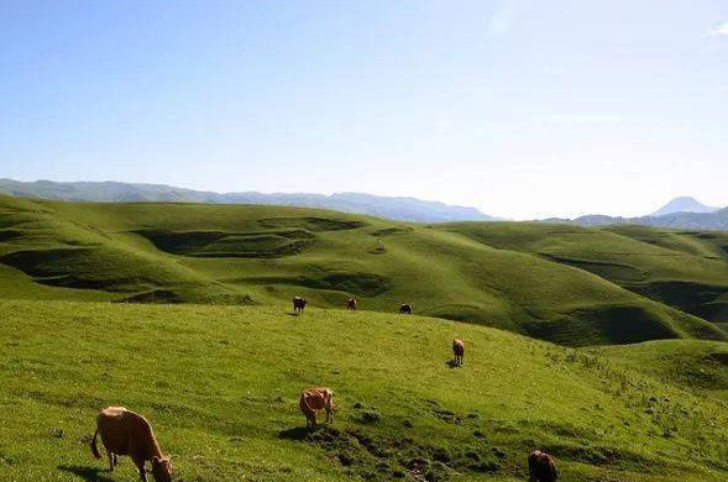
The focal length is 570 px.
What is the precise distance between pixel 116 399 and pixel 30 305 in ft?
67.3

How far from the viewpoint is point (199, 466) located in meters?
22.3

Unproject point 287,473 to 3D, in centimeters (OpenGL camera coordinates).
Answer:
(-331, -1005, -2388)

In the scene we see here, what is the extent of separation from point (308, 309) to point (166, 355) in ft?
87.4

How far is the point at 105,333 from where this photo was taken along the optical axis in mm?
39013

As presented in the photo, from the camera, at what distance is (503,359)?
1980 inches

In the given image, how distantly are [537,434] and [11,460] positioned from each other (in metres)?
26.6

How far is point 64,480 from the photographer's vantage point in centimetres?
1828

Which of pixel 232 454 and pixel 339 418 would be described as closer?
pixel 232 454

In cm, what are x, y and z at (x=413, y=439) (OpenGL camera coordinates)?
(267, -1083, -3053)

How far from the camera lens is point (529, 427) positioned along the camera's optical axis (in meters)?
34.1

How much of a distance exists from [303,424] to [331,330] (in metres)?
19.7

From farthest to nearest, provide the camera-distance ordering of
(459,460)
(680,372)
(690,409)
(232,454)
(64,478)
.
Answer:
1. (680,372)
2. (690,409)
3. (459,460)
4. (232,454)
5. (64,478)

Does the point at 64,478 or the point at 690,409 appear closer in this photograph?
the point at 64,478

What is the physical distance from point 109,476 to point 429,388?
2241 cm

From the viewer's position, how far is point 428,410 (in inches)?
1333

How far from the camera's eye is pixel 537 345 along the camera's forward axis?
60.3 meters

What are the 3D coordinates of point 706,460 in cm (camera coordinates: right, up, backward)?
(2135, -1377, -3570)

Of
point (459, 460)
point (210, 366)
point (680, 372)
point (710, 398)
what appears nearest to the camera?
point (459, 460)

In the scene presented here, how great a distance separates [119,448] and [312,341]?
25.4m

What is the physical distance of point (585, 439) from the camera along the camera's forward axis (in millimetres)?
34337

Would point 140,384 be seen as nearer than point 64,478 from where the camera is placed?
No

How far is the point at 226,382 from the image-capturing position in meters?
33.7
